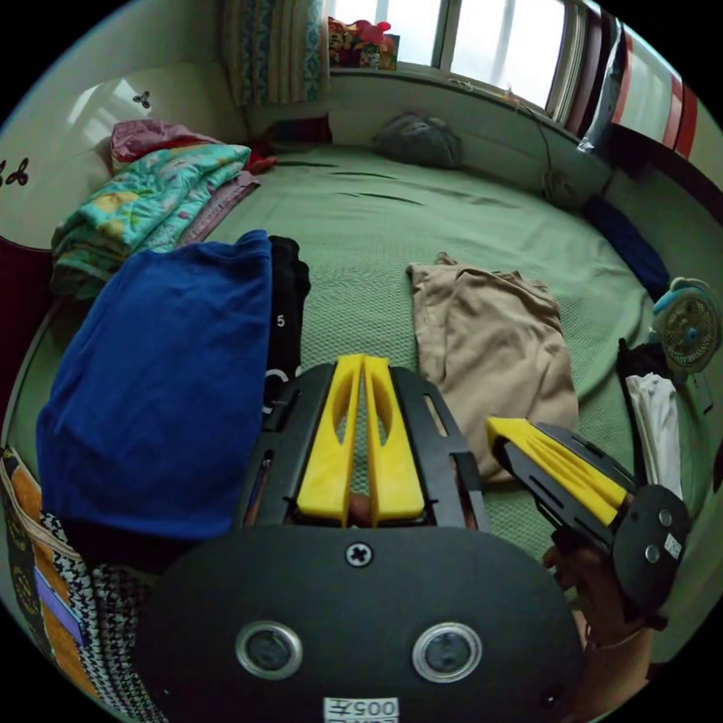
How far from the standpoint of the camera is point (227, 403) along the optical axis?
0.18 metres

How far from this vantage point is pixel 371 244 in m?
0.43

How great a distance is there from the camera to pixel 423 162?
2.739 feet

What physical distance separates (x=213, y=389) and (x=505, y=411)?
302 millimetres

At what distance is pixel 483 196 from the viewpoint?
69.5cm

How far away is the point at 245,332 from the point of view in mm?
195

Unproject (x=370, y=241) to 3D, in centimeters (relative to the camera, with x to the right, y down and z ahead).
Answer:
(1.8, -23.0, 43.5)

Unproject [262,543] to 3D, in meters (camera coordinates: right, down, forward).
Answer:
(-0.024, 0.043, 0.045)

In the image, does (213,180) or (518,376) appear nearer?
(518,376)

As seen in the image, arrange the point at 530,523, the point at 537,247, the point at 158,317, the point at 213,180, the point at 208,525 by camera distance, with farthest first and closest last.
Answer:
the point at 537,247, the point at 213,180, the point at 530,523, the point at 158,317, the point at 208,525

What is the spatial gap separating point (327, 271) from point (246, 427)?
0.940ft

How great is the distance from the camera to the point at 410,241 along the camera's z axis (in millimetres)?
447

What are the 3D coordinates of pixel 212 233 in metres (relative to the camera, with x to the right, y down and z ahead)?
(-0.348, -0.300, 0.460)

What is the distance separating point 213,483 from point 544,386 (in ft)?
1.31

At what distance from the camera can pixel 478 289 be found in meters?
0.34

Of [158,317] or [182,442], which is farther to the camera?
[158,317]

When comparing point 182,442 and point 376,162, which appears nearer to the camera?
point 182,442

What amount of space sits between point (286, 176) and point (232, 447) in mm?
866

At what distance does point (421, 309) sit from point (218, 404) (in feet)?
0.92

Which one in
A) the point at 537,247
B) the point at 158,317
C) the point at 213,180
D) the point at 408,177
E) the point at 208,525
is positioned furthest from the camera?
the point at 408,177

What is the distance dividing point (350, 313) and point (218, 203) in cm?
49.6

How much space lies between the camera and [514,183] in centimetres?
90.8

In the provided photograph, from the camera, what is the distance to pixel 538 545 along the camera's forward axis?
0.19 m
